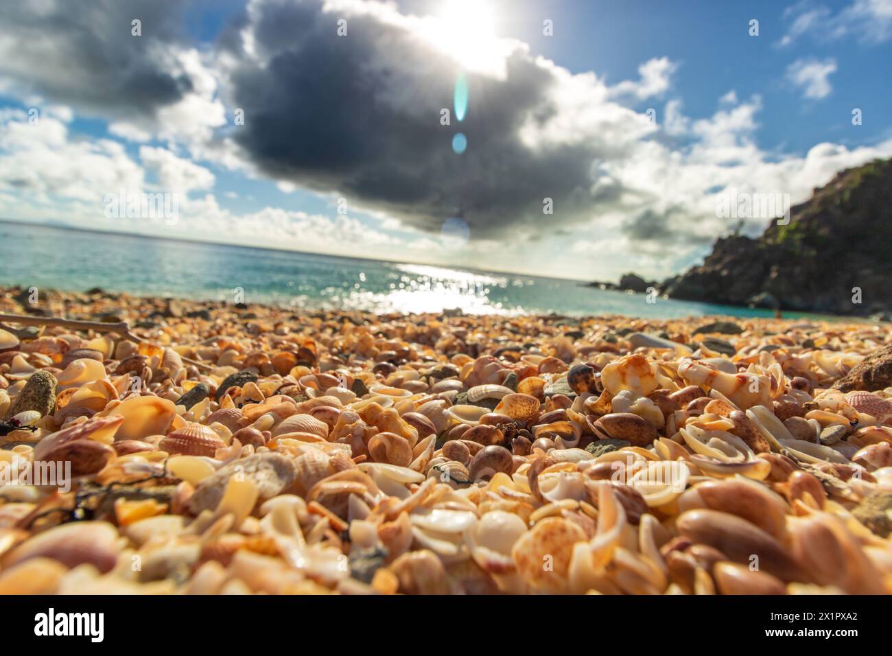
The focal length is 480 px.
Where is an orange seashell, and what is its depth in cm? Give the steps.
Position in the image: (77, 434)
Edge pixels: (34, 450), (123, 418)
Size in the image = sqrt((123 - 34)**2 + (450 - 418)**2) = 95 px
True size ~ 1.9 cm
Distance = focal length * true size / size in the image = 480 * 1.9 / 95 = 9.6 cm
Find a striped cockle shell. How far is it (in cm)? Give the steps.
Position in the image: (143, 417)
Edge pixels: (109, 415), (175, 410)
Size in the image = sqrt((175 - 109)**2 + (415 - 410)**2) = 66 px
True size ~ 1.6 cm
Distance = focal length * true size / size in the image = 480 * 1.6 / 66 = 11.6 cm
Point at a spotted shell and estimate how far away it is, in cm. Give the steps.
Position in the image: (192, 441)
Edge pixels: (158, 444), (224, 442)
Size in the image = sqrt((224 - 158)**2 + (444 - 442)**2) = 66 px
True size ~ 1.5 cm
Distance = focal length * true size / size in the image = 480 * 1.5 / 66 = 10.9 cm
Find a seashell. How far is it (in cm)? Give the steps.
Position in the image: (740, 542)
Edge pixels: (681, 515), (807, 576)
Size in the image = sqrt((807 - 681)**2 + (576 - 515)**2) = 140 px
True size ~ 2.2 cm
Distance = focal length * true size / size in the image = 480 * 2.2 / 140 = 7.5 cm
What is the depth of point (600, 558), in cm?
7.5
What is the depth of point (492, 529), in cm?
8.3
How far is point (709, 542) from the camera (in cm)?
7.5
